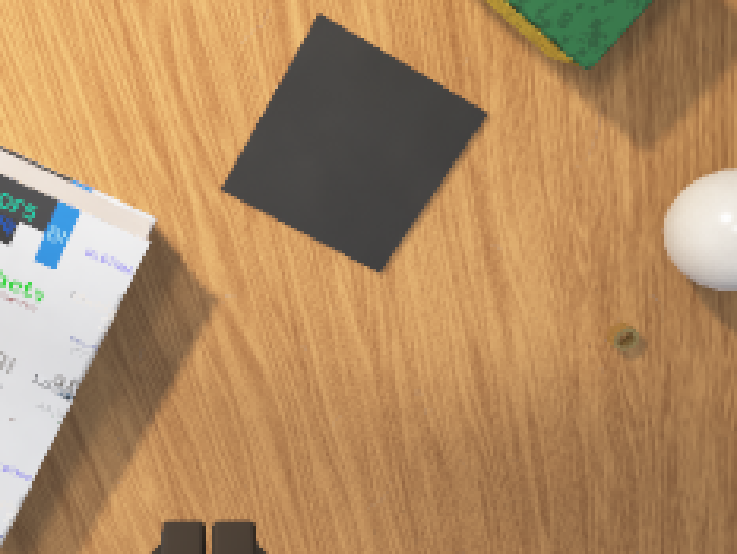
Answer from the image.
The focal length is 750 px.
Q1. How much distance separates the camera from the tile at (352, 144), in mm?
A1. 364 mm

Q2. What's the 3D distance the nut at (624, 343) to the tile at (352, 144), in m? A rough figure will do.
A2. 0.19 m

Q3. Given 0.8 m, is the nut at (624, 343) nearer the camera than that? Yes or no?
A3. yes

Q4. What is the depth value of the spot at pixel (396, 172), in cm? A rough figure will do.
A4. 37 cm

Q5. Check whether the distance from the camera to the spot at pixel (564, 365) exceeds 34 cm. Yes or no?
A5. yes

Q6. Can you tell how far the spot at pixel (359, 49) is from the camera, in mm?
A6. 348 mm

